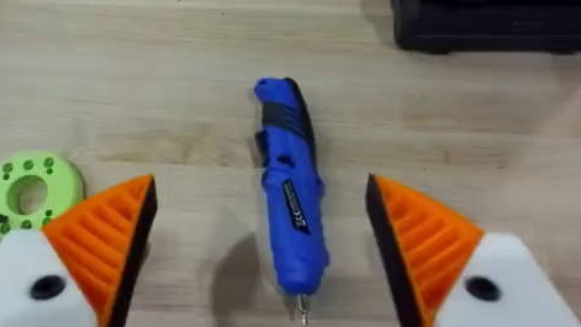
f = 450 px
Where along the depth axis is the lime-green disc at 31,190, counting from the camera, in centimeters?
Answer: 41.6 cm
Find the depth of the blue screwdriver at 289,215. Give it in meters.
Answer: 0.384 m
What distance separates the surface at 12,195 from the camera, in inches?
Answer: 15.9 in
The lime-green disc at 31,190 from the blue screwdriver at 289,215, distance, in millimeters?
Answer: 249 mm
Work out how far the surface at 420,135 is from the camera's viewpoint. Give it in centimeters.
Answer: 46.1 cm
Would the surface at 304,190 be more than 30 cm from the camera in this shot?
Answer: Yes
